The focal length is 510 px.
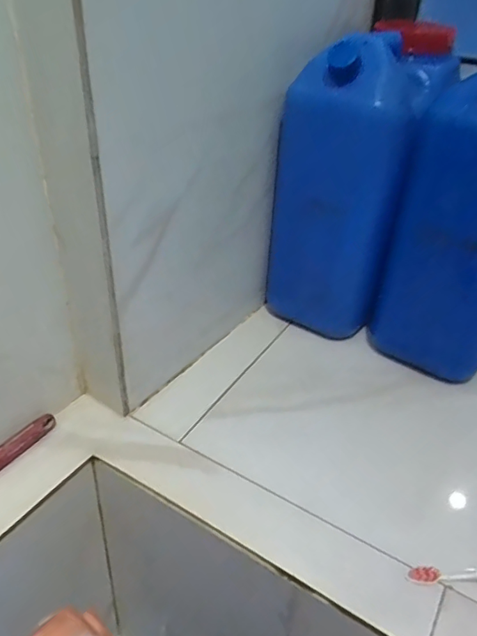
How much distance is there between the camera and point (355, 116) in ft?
2.014

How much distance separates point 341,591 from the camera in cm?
49.6

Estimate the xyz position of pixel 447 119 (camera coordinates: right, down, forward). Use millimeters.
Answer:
(248, -235, 598)

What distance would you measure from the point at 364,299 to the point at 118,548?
19.45 inches

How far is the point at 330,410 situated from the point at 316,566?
0.276 meters

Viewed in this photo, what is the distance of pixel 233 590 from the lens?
58.9cm

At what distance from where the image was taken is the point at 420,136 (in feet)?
1.980

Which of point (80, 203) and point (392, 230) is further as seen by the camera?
point (392, 230)

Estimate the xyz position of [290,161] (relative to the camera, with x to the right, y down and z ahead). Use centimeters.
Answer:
(7.3, -21.9, 70.7)

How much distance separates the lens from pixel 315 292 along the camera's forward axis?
2.605 ft

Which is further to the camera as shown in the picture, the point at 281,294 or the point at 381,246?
the point at 281,294

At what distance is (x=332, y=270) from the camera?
764 mm

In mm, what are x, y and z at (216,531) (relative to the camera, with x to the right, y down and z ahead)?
(-23, 228, 547)

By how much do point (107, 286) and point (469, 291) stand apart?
0.441 meters

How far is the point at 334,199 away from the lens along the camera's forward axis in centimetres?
70.2

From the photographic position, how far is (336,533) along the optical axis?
1.791 feet

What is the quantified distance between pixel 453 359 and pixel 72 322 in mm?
529

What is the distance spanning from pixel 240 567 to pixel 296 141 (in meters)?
0.533

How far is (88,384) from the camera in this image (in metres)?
0.670

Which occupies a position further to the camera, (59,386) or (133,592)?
(133,592)

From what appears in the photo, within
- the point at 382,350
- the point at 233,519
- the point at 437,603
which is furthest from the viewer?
the point at 382,350

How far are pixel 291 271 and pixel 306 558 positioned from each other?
423 millimetres

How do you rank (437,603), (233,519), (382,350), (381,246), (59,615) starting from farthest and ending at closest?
1. (382,350)
2. (381,246)
3. (233,519)
4. (437,603)
5. (59,615)
